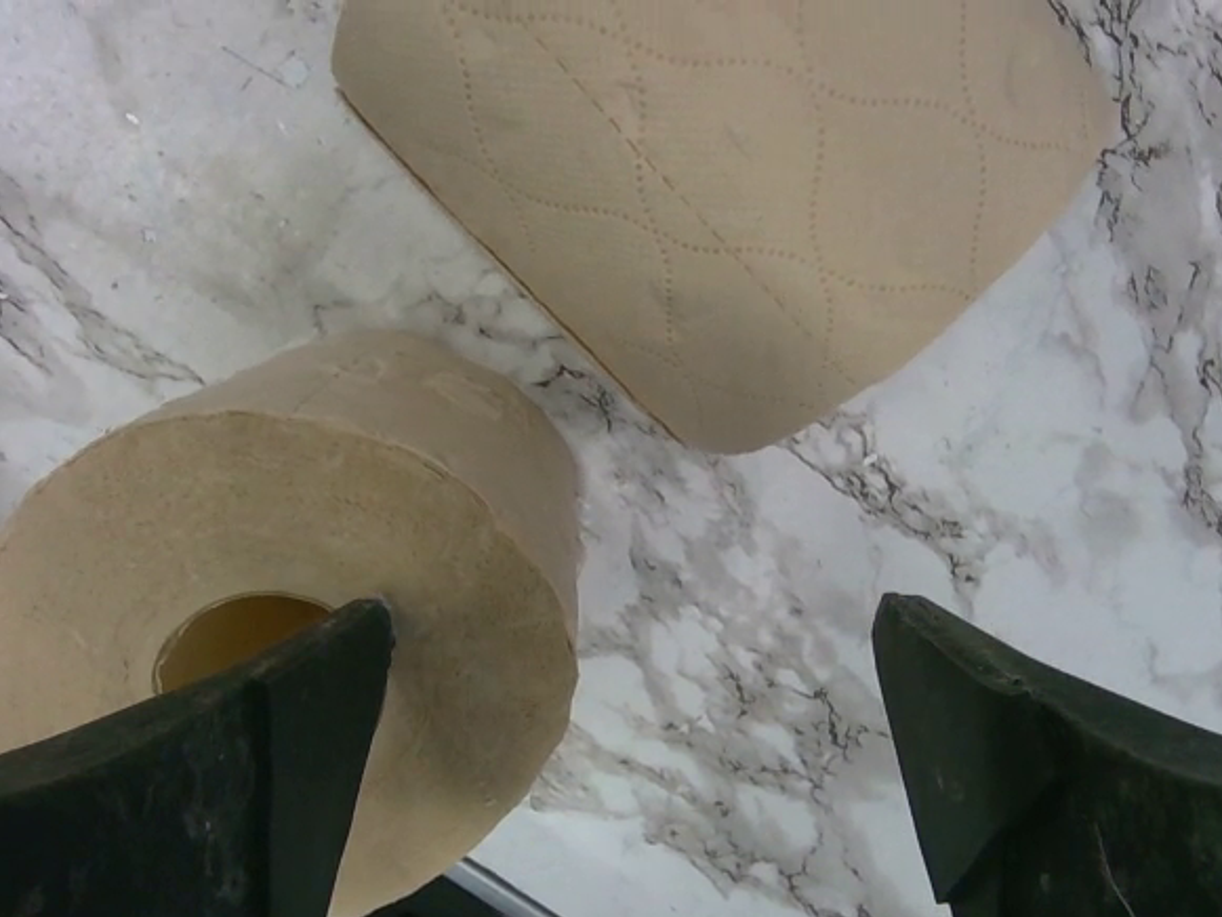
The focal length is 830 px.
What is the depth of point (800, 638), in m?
0.29
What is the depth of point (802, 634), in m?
0.29
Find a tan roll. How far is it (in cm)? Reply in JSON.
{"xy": [751, 194], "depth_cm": 13.6}
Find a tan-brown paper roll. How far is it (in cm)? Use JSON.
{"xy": [373, 463], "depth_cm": 14.0}
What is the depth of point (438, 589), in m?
0.15
